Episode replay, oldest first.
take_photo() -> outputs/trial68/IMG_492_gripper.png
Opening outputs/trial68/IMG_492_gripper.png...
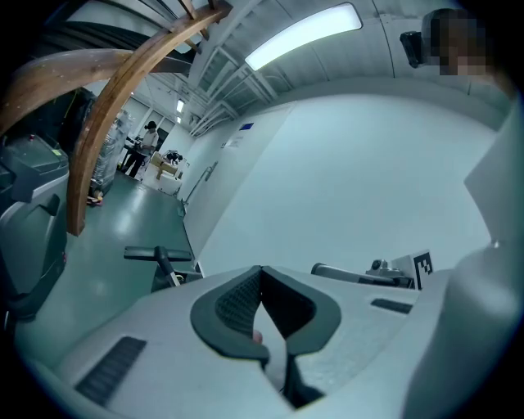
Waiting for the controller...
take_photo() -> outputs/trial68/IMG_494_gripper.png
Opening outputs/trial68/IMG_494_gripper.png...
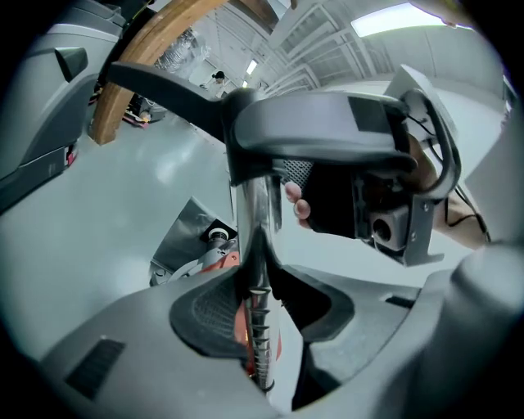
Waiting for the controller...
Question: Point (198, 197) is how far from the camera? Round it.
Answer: 102 cm.

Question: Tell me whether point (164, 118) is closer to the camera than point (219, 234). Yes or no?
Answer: No.

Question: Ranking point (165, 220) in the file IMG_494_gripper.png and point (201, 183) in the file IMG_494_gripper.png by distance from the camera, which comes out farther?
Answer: Point (201, 183) in the file IMG_494_gripper.png.

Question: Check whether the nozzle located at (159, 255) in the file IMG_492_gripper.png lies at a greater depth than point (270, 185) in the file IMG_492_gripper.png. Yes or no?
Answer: No.

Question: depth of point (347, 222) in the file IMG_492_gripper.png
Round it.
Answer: 51 cm.

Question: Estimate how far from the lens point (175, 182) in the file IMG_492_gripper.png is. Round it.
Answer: 333 cm.

